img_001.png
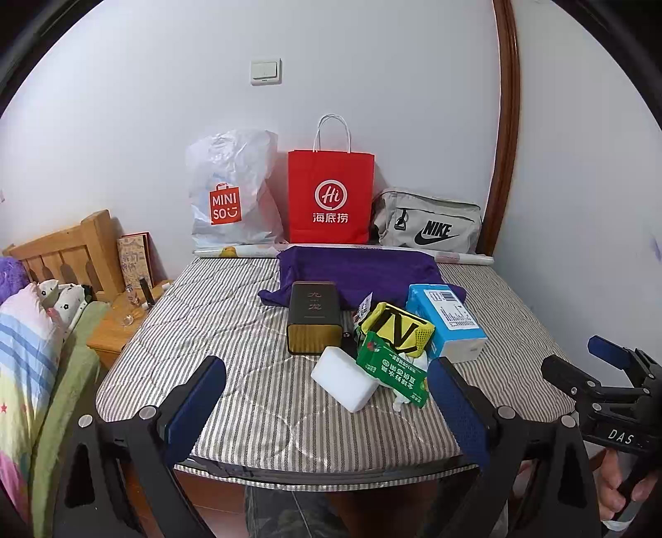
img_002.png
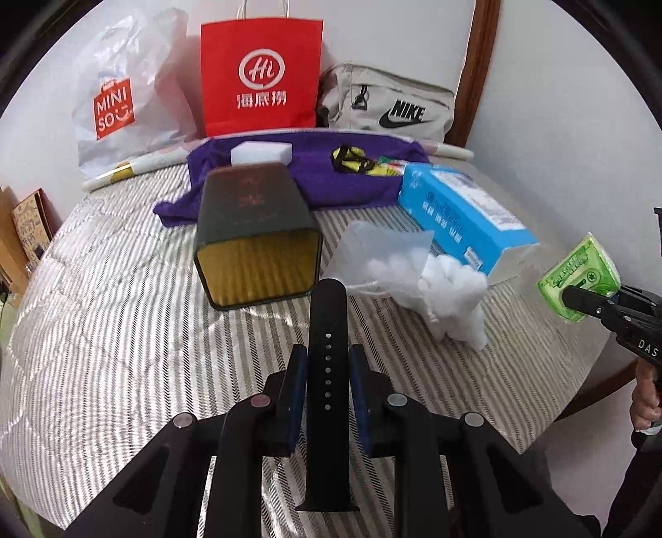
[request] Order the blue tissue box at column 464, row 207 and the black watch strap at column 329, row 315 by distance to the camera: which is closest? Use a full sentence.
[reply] Between the blue tissue box at column 464, row 207 and the black watch strap at column 329, row 315, the one closer to the camera is the black watch strap.
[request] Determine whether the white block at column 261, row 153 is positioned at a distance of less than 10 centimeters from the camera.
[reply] No
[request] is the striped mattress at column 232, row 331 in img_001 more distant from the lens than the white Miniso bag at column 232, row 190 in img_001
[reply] No
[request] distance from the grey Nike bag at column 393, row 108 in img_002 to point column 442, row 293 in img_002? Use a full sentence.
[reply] From the grey Nike bag at column 393, row 108 in img_002 to point column 442, row 293 in img_002 it is 47 centimeters.
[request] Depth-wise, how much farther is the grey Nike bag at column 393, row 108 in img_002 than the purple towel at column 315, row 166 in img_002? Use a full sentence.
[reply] Relative to the camera, the grey Nike bag at column 393, row 108 in img_002 is deeper than the purple towel at column 315, row 166 in img_002 by 8 centimeters.
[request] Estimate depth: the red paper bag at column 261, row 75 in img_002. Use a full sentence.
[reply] The red paper bag at column 261, row 75 in img_002 lies at roughly 33 centimeters from the camera.
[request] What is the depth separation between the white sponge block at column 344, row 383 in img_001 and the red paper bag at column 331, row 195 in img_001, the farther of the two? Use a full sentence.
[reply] Along the optical axis, the red paper bag at column 331, row 195 in img_001 is offset behind the white sponge block at column 344, row 383 in img_001 by 35 centimeters.
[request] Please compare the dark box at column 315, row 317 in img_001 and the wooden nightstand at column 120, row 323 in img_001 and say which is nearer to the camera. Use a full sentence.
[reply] Out of the dark box at column 315, row 317 in img_001 and the wooden nightstand at column 120, row 323 in img_001, closest to the camera is the dark box.
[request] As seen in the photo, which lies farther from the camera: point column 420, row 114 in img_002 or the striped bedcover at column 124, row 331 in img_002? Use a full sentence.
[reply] Given point column 420, row 114 in img_002 and the striped bedcover at column 124, row 331 in img_002, the farther one from the lens is point column 420, row 114 in img_002.
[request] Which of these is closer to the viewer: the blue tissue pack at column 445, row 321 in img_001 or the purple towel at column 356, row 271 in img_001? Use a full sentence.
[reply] Between the purple towel at column 356, row 271 in img_001 and the blue tissue pack at column 445, row 321 in img_001, the nearer to the camera turns out to be the blue tissue pack.
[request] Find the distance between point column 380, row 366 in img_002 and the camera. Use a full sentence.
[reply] Seen from the camera, point column 380, row 366 in img_002 lies at a depth of 16 centimeters.
